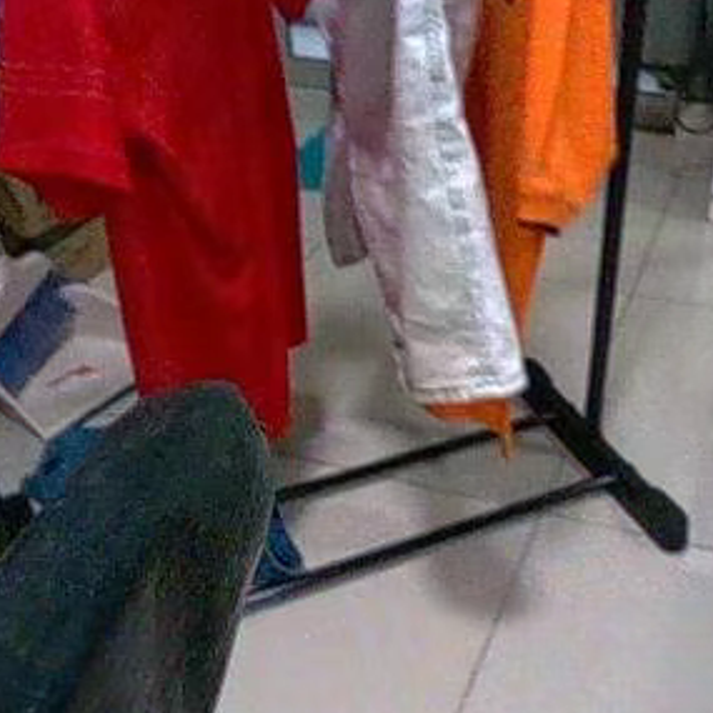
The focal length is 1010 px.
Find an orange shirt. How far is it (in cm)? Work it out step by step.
Location: (541, 98)
Edges: (474, 67), (614, 67)
Apparent span = 614 - 474 = 140 px
Actual span ≈ 10.7 cm
Distance from the camera = focal length * actual span / apparent span = 1010 * 10.7 / 140 = 77.2 cm
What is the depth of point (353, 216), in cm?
97.9
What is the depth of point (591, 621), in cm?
106.0
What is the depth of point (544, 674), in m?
1.008
